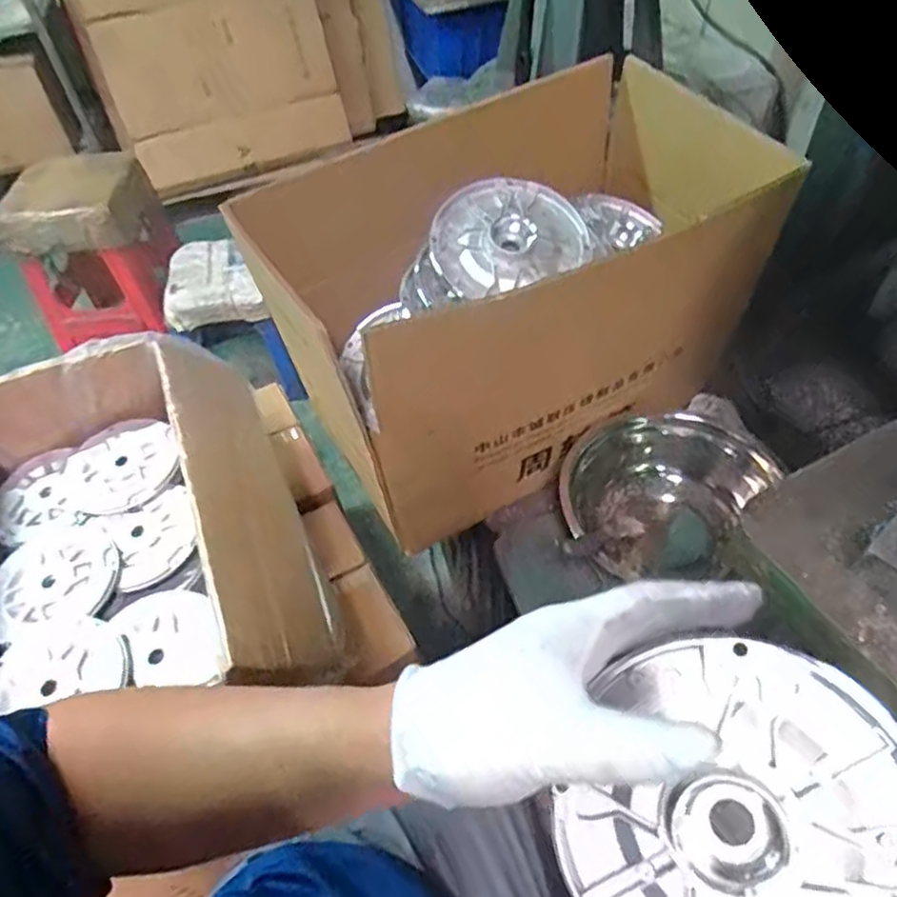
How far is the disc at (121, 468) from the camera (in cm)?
82.6
